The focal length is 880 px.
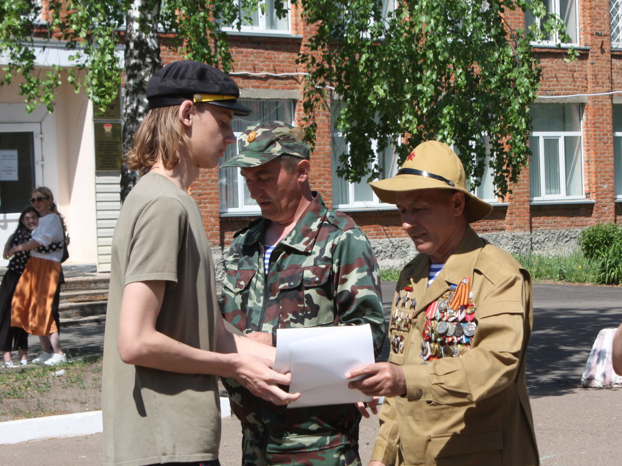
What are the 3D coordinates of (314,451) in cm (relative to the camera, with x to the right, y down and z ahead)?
(1, 80, 322)

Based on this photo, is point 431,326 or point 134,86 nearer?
point 431,326

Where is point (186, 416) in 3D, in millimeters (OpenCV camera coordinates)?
(-340, 504, 2424)

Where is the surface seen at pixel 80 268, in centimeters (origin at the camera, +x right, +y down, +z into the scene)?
(-418, 65, 1620)

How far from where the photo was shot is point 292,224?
3.59m

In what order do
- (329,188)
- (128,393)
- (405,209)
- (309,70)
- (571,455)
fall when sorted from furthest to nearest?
(329,188) > (309,70) > (571,455) > (405,209) > (128,393)

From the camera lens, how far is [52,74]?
9028 millimetres

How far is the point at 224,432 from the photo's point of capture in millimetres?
7038

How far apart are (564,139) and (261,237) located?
2001 cm

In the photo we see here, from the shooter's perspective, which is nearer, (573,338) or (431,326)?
(431,326)

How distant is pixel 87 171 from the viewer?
16.4 meters

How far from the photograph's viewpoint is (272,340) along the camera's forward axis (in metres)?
3.27

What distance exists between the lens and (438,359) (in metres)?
2.69

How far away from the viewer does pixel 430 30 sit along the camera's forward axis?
9347mm

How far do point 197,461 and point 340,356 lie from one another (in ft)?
1.59

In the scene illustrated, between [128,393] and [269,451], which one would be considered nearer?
[128,393]

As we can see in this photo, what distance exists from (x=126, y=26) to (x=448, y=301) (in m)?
7.32

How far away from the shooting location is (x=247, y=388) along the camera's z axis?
8.67 ft

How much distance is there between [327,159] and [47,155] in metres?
5.93

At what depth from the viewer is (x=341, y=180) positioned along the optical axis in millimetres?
19709

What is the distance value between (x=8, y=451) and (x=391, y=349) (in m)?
4.63

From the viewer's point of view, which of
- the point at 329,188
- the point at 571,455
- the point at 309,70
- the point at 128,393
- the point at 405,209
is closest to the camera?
the point at 128,393

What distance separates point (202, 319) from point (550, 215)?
2054cm
